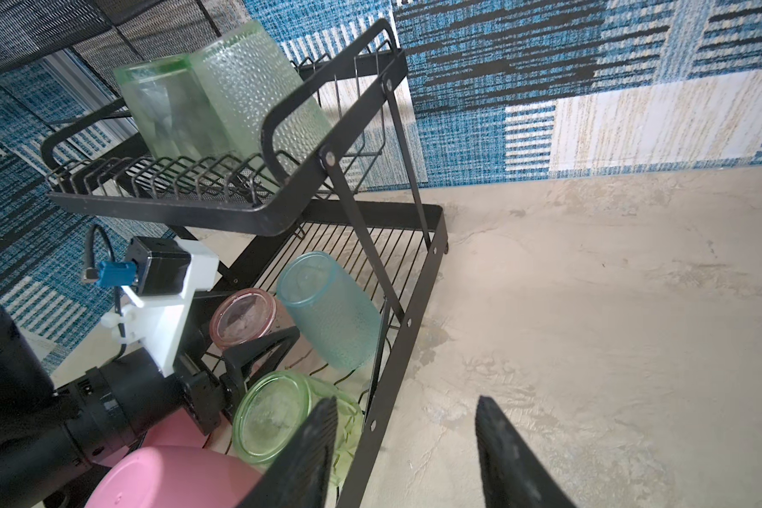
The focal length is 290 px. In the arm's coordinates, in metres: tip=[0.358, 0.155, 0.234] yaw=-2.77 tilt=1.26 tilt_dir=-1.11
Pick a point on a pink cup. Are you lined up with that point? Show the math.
Pink cup: at (163, 479)
Where the gripper would land if lowered straight down: (470, 502)
Error right in the picture ≈ -0.194 m
Error up in the picture ≈ 0.006 m
Picture right, in the arm's axes = (cos(yaw), sin(yaw)) = (cos(-2.77), sin(-2.77)) = (-0.932, -0.363)
Picture up, in the arm's axes = (-sin(yaw), cos(yaw)) = (0.363, -0.932)
Move = error right · picture right + error up · picture up = -0.194 · (-0.932, -0.363) + 0.006 · (0.363, -0.932) = (0.183, 0.065) m
Goal = tip + move = (0.358, 0.155) + (0.183, 0.065) = (0.541, 0.220) m
Length of the move = √(0.183² + 0.065²) = 0.194 m
Lined up (within 0.02 m)? 0.194 ≥ 0.02, so no
